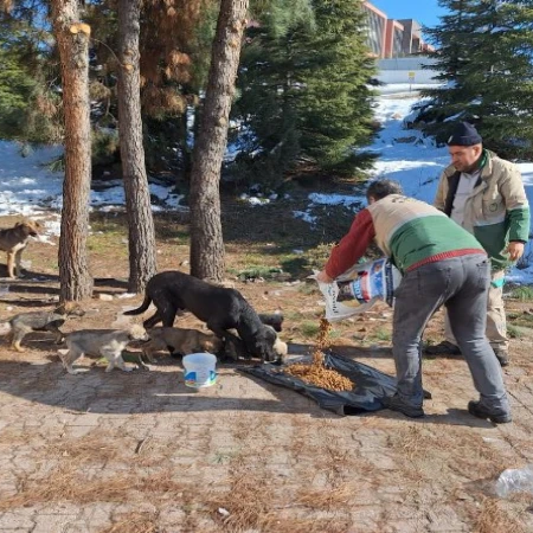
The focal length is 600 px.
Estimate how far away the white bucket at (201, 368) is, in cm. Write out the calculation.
Edge pixels: (199, 352), (199, 388)
True size ≈ 30.1 cm
Apparent size = 388 − 352 = 36 px
Depth = focal length × true size / apparent size = 600 × 30.1 / 36 = 501.7 cm
